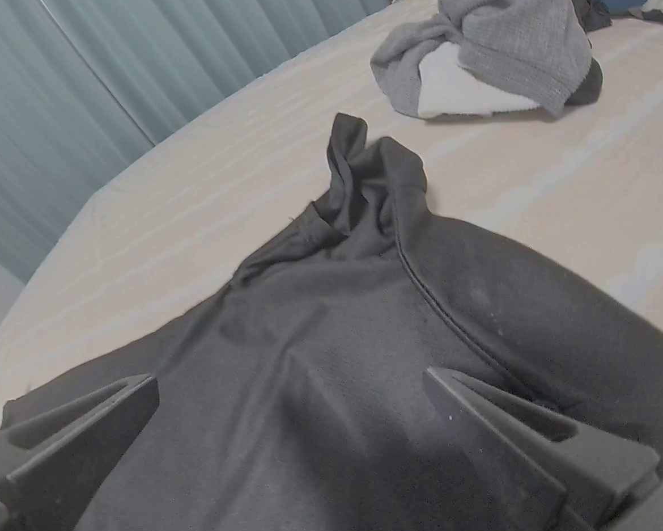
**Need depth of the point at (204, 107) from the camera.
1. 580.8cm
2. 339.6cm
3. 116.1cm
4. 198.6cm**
3

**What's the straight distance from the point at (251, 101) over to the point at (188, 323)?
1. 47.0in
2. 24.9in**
2

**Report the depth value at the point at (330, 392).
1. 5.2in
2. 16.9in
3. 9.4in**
1

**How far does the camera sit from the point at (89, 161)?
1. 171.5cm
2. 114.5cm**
2

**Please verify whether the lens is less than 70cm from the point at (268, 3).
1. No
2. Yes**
1

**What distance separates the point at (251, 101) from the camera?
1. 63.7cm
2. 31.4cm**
1

